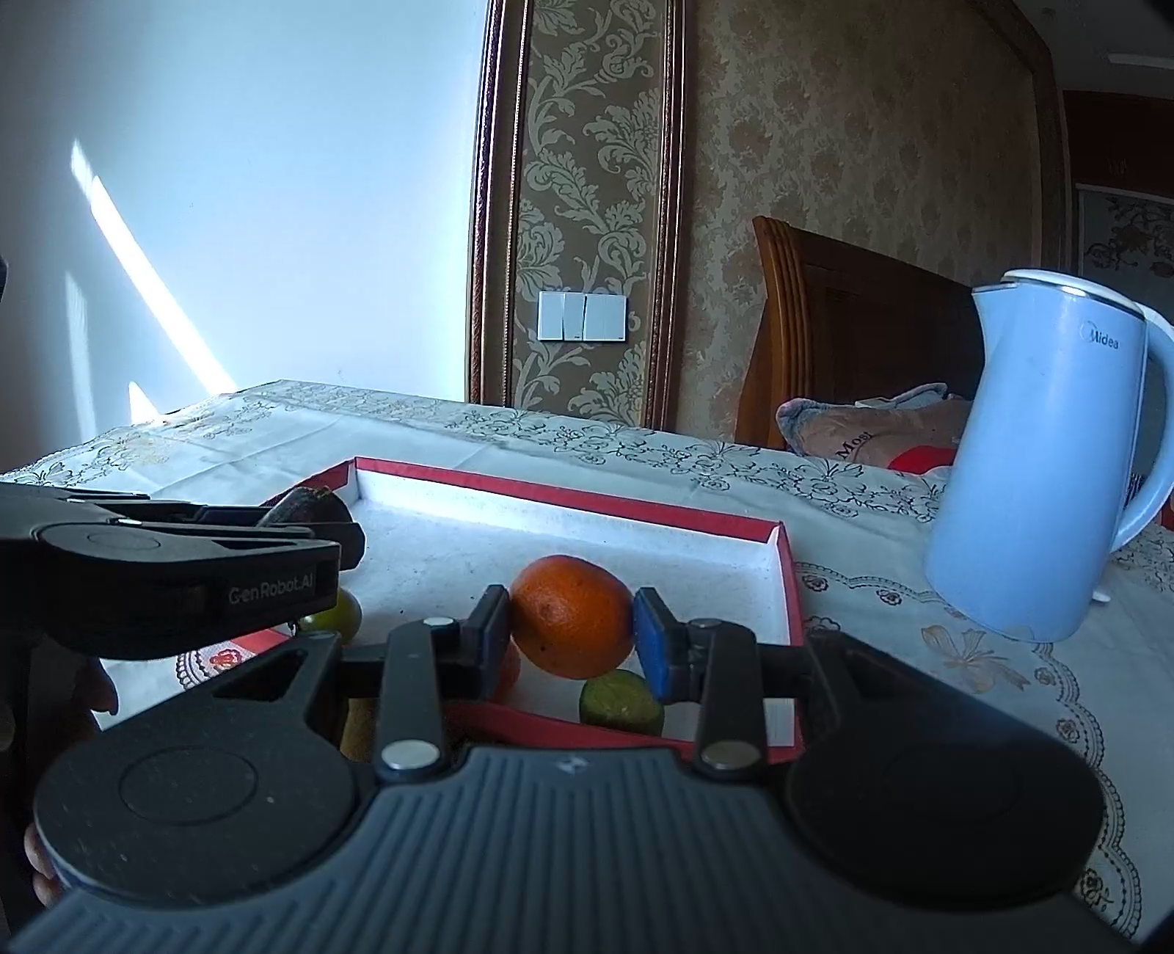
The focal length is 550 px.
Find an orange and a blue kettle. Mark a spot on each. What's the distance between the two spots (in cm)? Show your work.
Orange: pixel (569, 607), depth ≈ 13.0 cm
Blue kettle: pixel (1033, 514), depth ≈ 24.7 cm
Difference across the image ≈ 28.6 cm
Depth difference = 24.7 - 13.0 = 11.7 cm
Distance = √(difference across the image² + depth difference²) = √(28.6² + 11.7²) = 30.9 cm
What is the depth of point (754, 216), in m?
1.104
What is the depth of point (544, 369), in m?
0.992
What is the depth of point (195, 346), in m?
0.807
